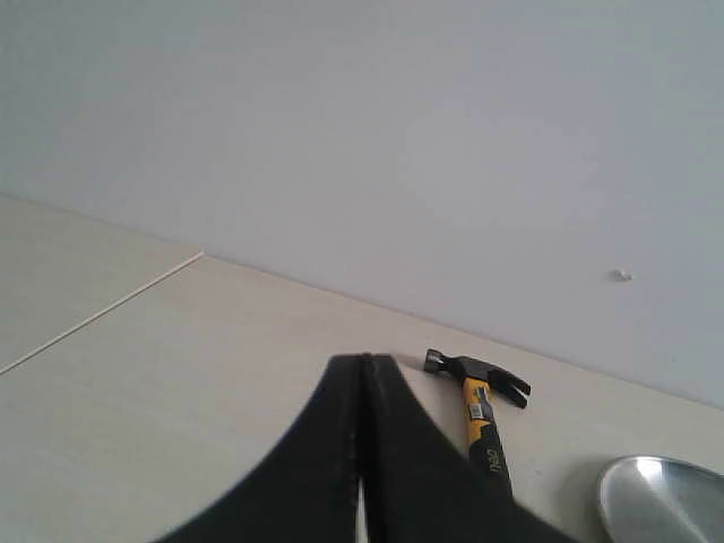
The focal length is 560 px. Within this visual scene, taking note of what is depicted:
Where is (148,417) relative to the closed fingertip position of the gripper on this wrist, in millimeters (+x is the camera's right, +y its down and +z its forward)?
(-167, 102, 320)

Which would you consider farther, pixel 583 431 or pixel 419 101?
pixel 419 101

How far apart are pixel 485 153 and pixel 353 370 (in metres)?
0.56

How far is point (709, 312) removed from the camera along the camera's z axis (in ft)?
2.07

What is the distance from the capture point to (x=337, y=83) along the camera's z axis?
25.53 inches

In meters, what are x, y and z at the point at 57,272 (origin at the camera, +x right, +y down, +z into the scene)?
(-0.340, 0.029, 0.632)

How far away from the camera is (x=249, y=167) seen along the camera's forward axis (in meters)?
0.71

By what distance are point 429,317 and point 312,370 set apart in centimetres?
21.8

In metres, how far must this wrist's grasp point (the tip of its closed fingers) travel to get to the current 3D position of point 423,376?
0.48

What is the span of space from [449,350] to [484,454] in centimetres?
20.2

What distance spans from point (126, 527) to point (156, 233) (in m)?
0.49

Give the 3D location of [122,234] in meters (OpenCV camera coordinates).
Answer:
(-0.326, -0.016, 0.770)

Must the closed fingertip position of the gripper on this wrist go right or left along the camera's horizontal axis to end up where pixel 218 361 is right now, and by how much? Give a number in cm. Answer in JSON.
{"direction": "left", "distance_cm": 13.6}

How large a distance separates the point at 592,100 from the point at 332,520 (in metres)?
0.61

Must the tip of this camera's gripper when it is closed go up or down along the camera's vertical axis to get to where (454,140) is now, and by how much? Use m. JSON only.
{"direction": "up", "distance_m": 0.153}

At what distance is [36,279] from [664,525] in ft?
2.09

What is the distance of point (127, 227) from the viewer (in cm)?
78.9

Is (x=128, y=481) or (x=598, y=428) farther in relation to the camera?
(x=598, y=428)

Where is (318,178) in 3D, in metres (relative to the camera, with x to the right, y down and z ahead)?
(-0.052, -0.085, 0.693)

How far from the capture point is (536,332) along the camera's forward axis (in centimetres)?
68.7

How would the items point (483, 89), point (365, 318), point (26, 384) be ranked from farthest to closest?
point (365, 318) > point (483, 89) > point (26, 384)

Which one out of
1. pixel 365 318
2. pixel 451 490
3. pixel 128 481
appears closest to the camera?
pixel 451 490

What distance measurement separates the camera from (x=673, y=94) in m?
0.57

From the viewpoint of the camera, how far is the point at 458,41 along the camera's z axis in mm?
601

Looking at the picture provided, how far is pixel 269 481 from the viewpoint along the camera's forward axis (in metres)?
0.07

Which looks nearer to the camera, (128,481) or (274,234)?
(128,481)

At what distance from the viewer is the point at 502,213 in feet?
2.14
